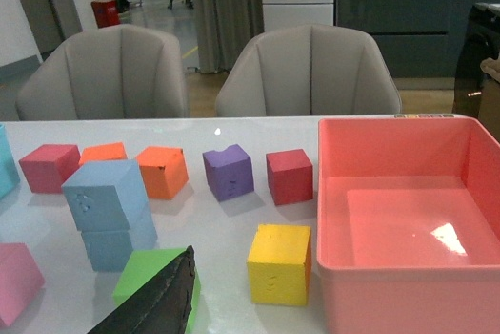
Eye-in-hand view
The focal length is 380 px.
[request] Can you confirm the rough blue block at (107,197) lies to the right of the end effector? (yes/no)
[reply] No.
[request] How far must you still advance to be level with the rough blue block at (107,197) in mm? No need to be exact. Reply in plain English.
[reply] That'd be 259 millimeters.
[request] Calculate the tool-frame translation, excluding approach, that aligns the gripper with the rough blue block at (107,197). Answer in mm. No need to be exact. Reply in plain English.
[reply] Go 221 millimeters to the left and 157 millimeters down.
